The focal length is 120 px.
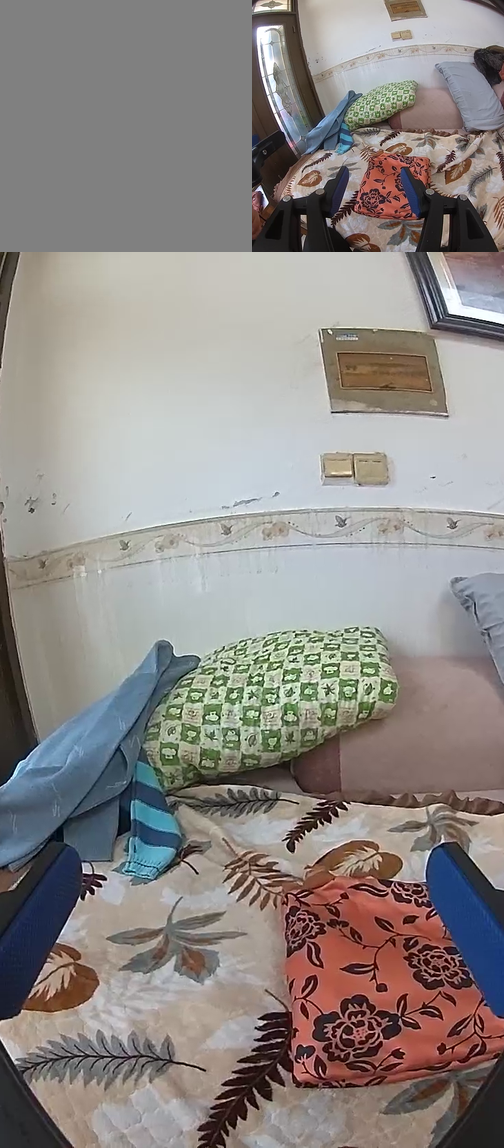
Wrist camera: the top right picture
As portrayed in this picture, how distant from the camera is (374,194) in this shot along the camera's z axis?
1.096 ft

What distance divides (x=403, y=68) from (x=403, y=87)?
285mm

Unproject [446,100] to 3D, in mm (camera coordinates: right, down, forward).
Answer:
(465, -181, 706)

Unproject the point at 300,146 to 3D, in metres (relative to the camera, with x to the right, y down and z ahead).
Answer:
(-0.793, 0.198, 1.017)

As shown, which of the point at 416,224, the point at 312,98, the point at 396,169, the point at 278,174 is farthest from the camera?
the point at 312,98

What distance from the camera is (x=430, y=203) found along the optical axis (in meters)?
0.066

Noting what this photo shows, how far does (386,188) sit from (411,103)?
539 millimetres

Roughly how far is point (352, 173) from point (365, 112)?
422 millimetres

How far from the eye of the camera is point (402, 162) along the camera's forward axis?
0.449 metres

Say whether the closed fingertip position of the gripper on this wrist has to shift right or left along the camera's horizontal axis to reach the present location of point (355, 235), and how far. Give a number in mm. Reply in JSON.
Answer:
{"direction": "left", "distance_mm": 67}

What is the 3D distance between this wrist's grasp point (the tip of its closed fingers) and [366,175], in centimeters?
31.1

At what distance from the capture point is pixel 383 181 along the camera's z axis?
369 millimetres

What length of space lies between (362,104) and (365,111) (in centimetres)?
6.5

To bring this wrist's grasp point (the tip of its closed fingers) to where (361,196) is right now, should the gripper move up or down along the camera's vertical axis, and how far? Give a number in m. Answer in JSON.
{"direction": "down", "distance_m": 0.179}

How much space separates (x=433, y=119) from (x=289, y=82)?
4.314ft

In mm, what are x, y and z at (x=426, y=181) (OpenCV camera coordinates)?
(168, 186, 355)

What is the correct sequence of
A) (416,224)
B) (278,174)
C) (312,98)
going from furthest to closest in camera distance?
(312,98), (278,174), (416,224)

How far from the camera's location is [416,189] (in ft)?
0.276

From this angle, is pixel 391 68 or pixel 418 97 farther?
pixel 391 68

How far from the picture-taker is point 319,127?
73.8cm

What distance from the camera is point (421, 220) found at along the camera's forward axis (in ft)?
0.847

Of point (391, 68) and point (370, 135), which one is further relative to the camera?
point (391, 68)

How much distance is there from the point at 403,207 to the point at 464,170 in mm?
314

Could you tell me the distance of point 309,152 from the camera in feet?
2.368

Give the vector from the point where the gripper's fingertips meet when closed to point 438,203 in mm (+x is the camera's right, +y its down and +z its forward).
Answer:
(47, 6, -62)

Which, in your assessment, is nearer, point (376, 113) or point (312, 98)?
point (376, 113)

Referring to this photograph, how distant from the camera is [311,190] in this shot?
0.427m
